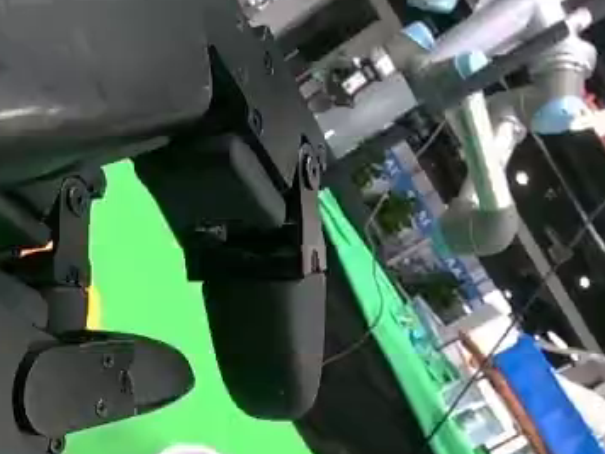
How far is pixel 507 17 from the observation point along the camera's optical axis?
1.812 meters

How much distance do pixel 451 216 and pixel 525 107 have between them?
1.209 ft

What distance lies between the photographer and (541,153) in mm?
6086

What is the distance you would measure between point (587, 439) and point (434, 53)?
0.938 meters

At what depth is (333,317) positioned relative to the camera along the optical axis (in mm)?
992

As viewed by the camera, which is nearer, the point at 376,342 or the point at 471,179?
the point at 376,342

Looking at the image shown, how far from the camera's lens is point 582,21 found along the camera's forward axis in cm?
93.6

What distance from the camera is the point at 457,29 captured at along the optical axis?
176.6cm

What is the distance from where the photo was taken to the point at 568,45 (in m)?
1.830

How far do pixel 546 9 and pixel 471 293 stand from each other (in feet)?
14.699

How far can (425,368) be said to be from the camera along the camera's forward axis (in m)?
1.056

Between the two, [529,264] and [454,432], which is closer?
[454,432]

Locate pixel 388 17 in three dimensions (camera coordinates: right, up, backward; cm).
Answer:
(78.2, 195.3, -666.2)

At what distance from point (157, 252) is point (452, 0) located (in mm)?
1580

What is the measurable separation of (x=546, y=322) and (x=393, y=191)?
181.8cm

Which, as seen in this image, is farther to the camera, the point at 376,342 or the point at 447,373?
the point at 447,373

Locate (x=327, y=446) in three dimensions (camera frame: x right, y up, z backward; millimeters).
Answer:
(38, -337, -1009)

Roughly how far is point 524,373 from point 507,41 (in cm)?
99.6

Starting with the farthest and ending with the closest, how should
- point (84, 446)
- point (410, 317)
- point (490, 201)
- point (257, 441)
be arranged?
point (490, 201) > point (410, 317) > point (257, 441) > point (84, 446)

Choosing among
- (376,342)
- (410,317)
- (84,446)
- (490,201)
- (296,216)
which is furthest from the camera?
(490,201)

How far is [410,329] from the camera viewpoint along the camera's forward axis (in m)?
1.143

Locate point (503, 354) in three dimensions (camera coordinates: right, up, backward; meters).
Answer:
(0.341, -0.220, -1.169)

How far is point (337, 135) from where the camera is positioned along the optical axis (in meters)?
1.791
